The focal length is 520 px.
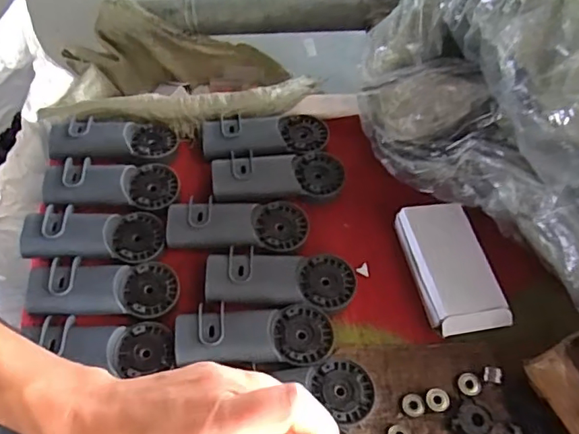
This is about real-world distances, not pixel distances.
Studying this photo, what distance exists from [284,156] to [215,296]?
200mm

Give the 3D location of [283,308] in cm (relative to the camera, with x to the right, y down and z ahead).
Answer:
(-0.8, 9.7, 55.3)

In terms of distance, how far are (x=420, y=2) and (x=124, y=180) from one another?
37.7 centimetres

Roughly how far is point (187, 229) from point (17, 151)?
306mm

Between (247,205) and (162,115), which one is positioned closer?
(247,205)

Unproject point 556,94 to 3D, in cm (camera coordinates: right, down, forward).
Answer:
(20.9, -9.7, 44.0)

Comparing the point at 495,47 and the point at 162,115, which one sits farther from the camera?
the point at 162,115

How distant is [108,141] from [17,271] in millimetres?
247

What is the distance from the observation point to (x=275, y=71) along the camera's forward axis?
3.086 ft

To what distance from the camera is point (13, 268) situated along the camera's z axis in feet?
2.32

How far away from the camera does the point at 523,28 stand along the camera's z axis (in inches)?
17.65

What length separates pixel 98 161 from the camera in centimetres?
63.0

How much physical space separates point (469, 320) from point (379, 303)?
0.09m

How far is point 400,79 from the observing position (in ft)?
1.90

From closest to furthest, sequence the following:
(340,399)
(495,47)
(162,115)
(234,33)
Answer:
(495,47) < (340,399) < (162,115) < (234,33)

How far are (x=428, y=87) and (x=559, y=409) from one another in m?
0.34

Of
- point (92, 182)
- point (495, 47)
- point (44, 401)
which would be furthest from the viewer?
point (92, 182)

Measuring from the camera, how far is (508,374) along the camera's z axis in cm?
55.7

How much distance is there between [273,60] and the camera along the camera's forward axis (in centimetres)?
93.0

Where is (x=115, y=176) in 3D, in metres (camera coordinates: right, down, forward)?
(-0.210, -0.049, 0.611)

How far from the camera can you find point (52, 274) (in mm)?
550

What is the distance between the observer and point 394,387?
54.7 centimetres
